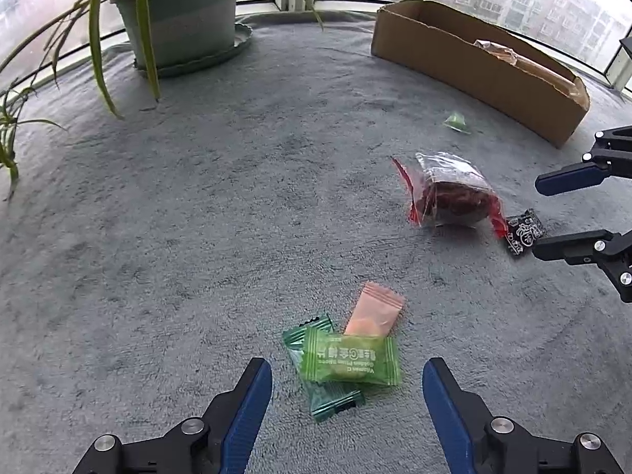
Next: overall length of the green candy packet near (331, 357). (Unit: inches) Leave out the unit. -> 1.8
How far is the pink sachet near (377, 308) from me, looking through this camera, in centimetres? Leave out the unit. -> 16.1
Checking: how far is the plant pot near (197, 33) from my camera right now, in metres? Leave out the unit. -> 0.221
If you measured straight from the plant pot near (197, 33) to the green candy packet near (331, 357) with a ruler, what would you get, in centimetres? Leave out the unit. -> 33.1
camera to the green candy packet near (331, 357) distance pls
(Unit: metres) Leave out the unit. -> 0.139
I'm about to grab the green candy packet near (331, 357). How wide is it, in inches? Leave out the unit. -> 0.8
